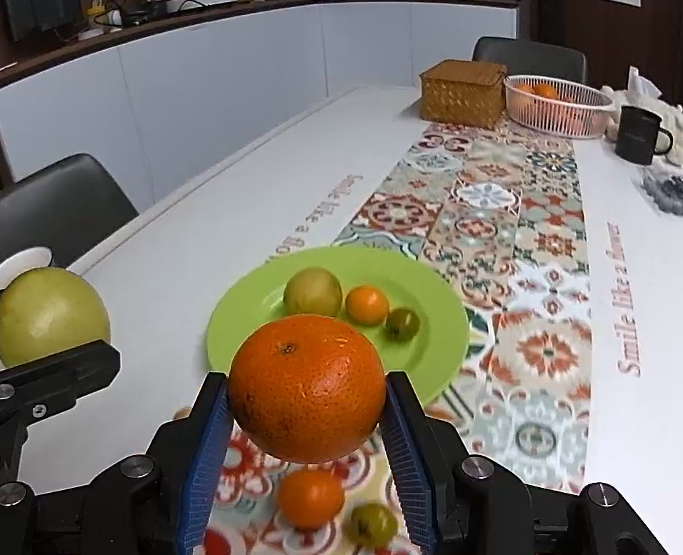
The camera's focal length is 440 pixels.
Along the camera's viewing axis, the spot at pixel (161,306) is 43 cm out.
Along the camera's viewing axis, the spot at pixel (599,420) is 29 cm out.
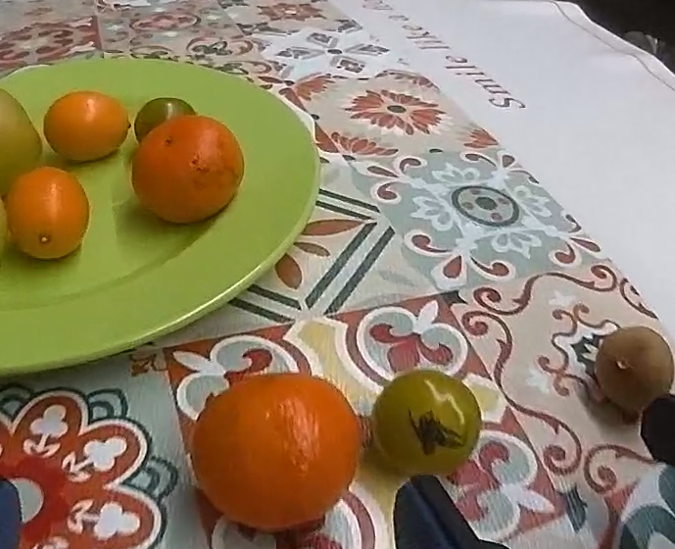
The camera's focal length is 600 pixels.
Along the camera's viewing axis, the spot at pixel (414,349) is 20 cm out.
Along the camera's viewing axis, the spot at pixel (454,394) is 15 cm out.
